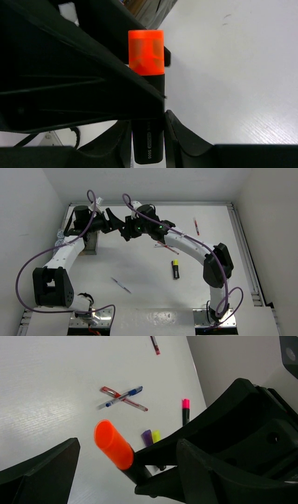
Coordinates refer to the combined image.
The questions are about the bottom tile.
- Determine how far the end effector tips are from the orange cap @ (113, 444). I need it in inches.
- Around 0.7 in to the orange cap @ (113, 444).
